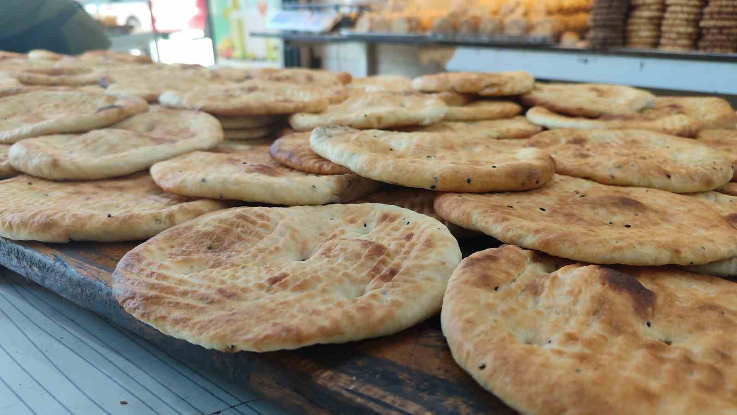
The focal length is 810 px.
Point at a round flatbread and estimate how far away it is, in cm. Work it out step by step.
Pixel: (289, 275)
Endpoints: (113, 289), (458, 260)
Size in pixels = sqrt((458 - 113)^2 + (289 - 260)^2) = 346 px
Actual size: about 22.0 cm
Distance from the camera = focal length * actual size / size in pixels = 810 * 22.0 / 346 = 51.5 cm
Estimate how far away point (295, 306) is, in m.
0.49
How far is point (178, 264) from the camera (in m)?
0.53
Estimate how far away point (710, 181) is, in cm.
60.0
